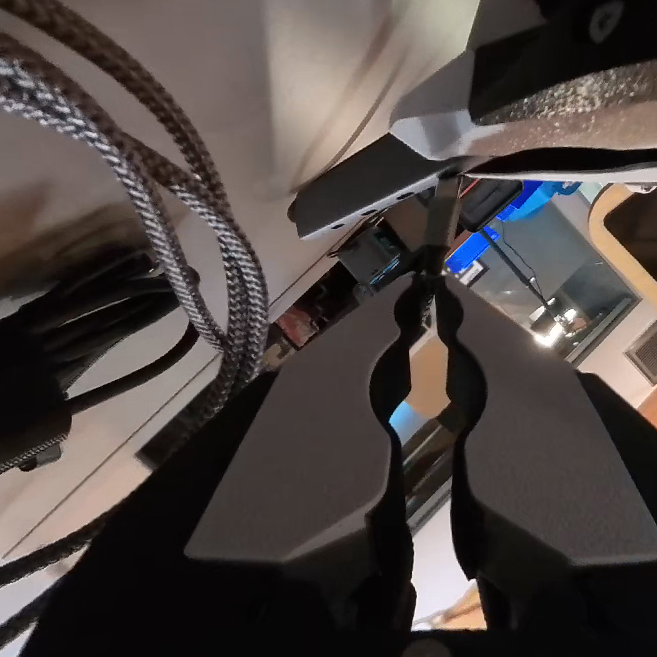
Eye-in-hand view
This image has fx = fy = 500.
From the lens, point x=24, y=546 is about 0.588 m away.
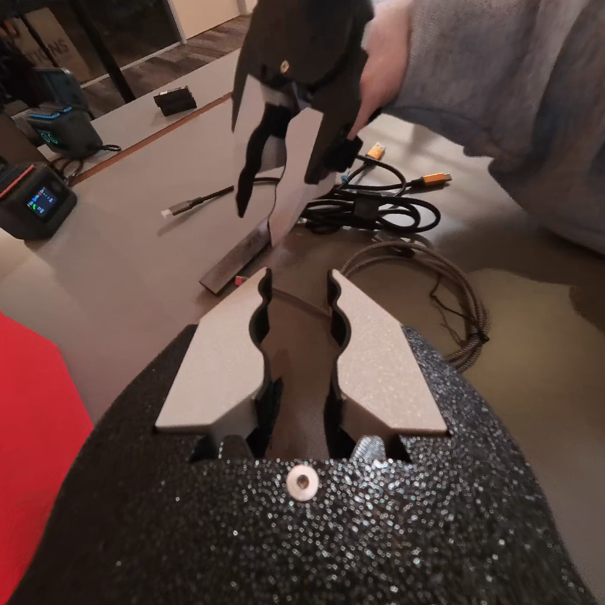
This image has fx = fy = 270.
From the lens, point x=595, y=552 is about 0.128 m away.
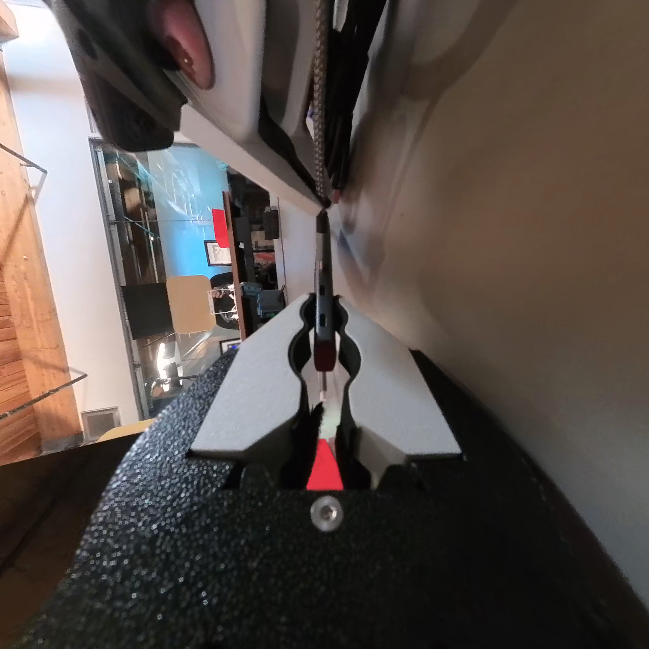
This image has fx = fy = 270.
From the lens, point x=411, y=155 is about 0.105 m away.
